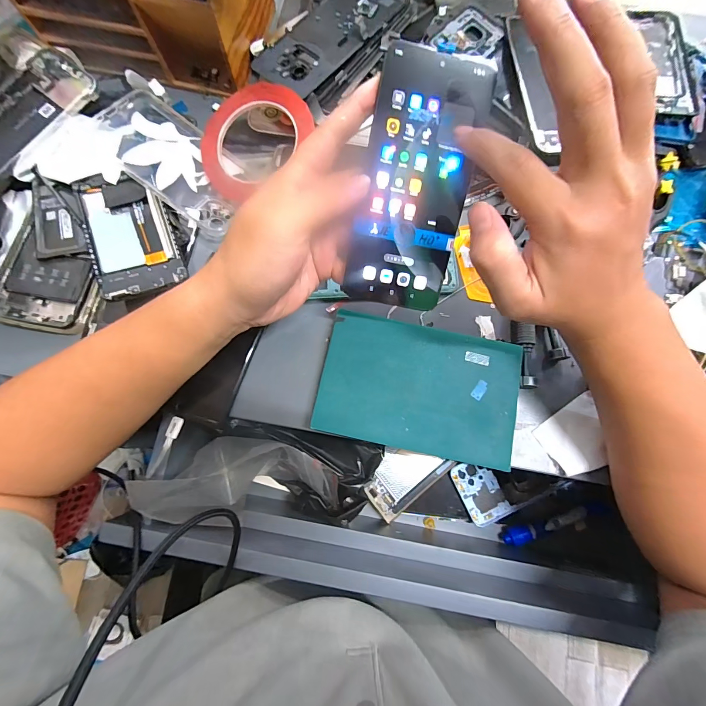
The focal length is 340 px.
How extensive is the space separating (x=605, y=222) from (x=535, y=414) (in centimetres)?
17.5

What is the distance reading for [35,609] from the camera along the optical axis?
20.9 cm

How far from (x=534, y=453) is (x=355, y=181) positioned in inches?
10.30

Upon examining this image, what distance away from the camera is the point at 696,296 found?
30.6 centimetres

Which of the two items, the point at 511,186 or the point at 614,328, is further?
the point at 614,328

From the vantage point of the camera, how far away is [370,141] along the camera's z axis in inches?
8.87

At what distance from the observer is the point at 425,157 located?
9.03 inches

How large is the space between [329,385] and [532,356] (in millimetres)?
183

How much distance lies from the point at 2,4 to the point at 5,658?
529mm

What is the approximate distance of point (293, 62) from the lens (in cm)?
33.3

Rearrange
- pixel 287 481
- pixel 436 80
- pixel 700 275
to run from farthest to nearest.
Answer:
1. pixel 287 481
2. pixel 700 275
3. pixel 436 80

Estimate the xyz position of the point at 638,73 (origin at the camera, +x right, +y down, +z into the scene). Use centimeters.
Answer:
(13.3, -13.0, 15.8)

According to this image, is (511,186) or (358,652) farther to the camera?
(358,652)

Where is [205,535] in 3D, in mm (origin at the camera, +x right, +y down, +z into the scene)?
(-134, 166, 306)

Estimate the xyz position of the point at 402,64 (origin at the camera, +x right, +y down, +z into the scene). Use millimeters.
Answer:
(31, -181, 212)

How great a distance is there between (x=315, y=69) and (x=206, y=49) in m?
0.126

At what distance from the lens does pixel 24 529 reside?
23.2cm

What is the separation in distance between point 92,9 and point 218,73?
0.118 m

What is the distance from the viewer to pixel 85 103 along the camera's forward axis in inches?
12.87

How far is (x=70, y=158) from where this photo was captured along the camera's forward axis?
0.320 meters

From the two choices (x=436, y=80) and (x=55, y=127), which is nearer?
(x=436, y=80)

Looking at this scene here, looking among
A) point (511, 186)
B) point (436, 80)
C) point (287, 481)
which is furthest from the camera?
point (287, 481)

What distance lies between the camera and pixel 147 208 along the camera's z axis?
0.314 metres
